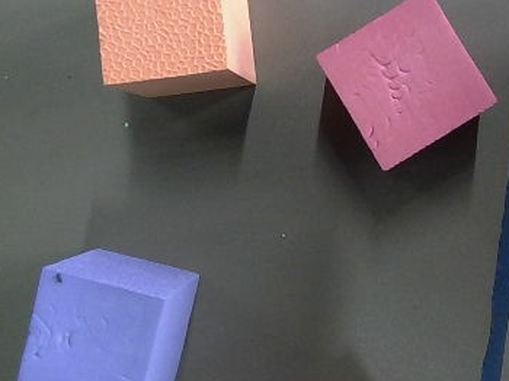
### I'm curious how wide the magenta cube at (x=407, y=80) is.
2.3 inches.

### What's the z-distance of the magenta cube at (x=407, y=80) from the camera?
11.9 inches.

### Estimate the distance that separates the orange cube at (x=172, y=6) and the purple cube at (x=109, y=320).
5.8 inches.

